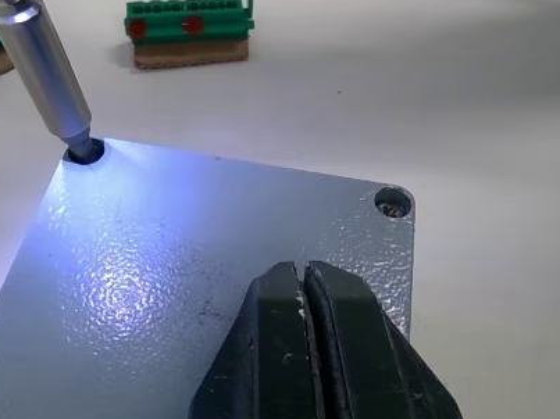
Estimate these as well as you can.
Which one is deeper in the image, the point at 9,280 or the point at 491,379? the point at 491,379
Which one is more in the foreground, the point at 131,161 or the lid at pixel 152,310? the lid at pixel 152,310
Give the 3D distance separating the point at 18,335 and the point at 491,379. Report lengths in cm. Round it. about 11 centimetres
Tell me the distance from the viewpoint to the point at 138,275. Report lengths in cm. Round it. about 10 centimetres
In this picture, how far from the camera is the point at 441,409, in cm? Round it. about 6 centimetres
Is the point at 18,335 in excess of 20 centimetres from the lens? no
